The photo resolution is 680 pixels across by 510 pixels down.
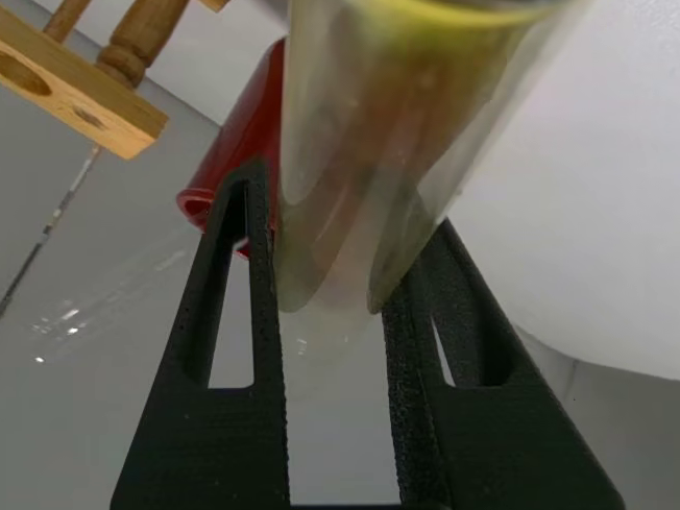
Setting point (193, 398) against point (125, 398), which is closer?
point (193, 398)

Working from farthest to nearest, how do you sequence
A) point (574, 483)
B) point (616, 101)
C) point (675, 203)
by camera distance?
point (675, 203), point (616, 101), point (574, 483)

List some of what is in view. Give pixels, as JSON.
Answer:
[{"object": "glass", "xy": [408, 94]}]

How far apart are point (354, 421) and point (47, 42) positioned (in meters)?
0.362

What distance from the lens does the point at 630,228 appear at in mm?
306

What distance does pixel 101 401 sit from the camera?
0.387m

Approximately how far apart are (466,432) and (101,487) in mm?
365

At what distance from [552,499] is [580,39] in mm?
166

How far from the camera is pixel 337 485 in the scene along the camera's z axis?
0.468 m

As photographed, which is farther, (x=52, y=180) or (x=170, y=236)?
(x=170, y=236)

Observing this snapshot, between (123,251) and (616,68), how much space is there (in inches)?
11.20

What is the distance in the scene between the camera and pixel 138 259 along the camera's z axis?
39.5 cm

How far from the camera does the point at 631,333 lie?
435 mm

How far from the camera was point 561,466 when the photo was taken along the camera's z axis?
2.95 inches

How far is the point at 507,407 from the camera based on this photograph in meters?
0.081

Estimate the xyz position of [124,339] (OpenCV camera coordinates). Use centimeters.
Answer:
(-12.8, 5.0, 39.2)

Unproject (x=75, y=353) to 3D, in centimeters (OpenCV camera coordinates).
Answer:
(-15.3, 5.7, 37.9)

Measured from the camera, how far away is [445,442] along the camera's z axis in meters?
0.077
